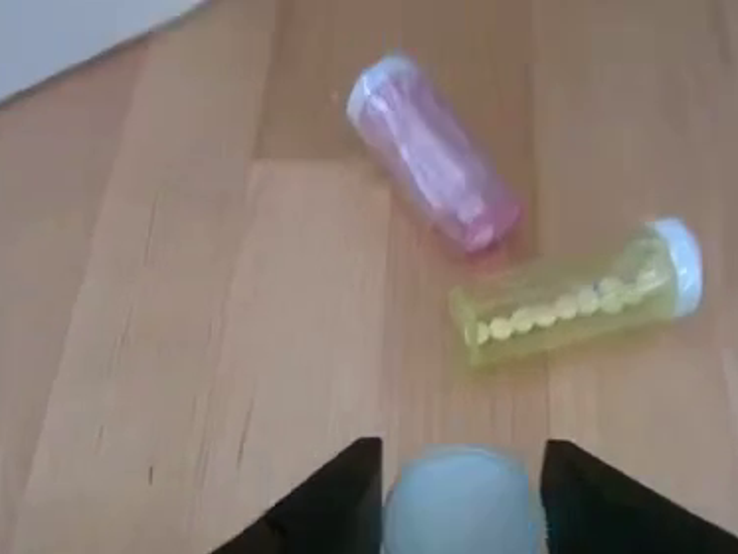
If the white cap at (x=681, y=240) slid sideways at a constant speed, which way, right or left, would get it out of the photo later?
left

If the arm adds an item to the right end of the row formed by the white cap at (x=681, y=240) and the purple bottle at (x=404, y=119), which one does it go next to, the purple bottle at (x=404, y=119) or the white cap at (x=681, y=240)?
the white cap

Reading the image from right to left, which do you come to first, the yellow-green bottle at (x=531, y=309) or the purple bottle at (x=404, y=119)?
the yellow-green bottle

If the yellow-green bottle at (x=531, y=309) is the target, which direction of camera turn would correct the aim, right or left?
right

